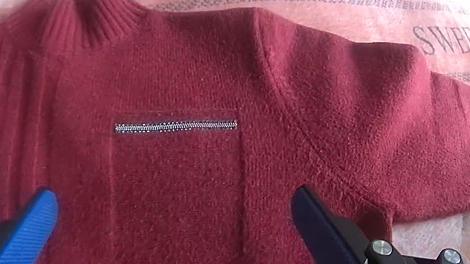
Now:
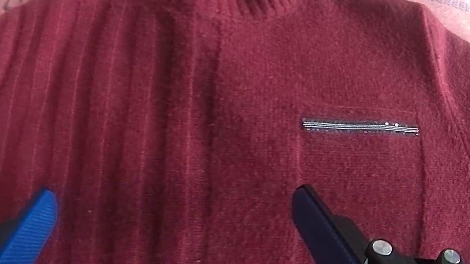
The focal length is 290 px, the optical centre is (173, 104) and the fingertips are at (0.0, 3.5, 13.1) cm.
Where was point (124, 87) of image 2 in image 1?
[2, 112]
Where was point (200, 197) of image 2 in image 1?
[43, 186]
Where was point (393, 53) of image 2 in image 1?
[218, 59]
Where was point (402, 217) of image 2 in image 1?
[216, 203]
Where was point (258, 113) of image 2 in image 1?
[80, 122]
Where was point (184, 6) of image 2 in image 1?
[39, 48]
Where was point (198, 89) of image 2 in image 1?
[43, 109]
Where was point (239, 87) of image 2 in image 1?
[68, 105]
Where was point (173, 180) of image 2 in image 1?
[27, 175]
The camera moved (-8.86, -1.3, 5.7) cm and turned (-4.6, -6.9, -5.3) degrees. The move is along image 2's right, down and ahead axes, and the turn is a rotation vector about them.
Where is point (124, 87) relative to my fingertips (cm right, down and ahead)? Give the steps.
In image 1: (2, 112)
Lens distortion: too large to triangulate
Depth ≈ 17.3 cm
Right of the camera = (x − centre x) × depth ÷ focal length = (124 − 173) × 17.3 ÷ 290 = -2.9 cm
Down from the camera = (y − centre y) × depth ÷ focal length = (87 − 104) × 17.3 ÷ 290 = -1.0 cm
From the fingertips = (right, down, depth) − fingertips = (-2.9, -1.0, 17.3) − (0.0, 3.5, 13.1) = (-2.9, -4.5, 4.2) cm
Between the fingers? no
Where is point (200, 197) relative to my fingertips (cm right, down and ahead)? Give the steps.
In image 1: (43, 186)
Lens distortion: too large to triangulate
Depth ≈ 14.4 cm
Right of the camera ≈ 1.4 cm
Down from the camera ≈ 4.8 cm
From the fingertips = (right, down, depth) − fingertips = (1.4, 4.8, 14.4) − (0.0, 3.5, 13.1) = (1.4, 1.3, 1.3) cm
Between the fingers? maybe
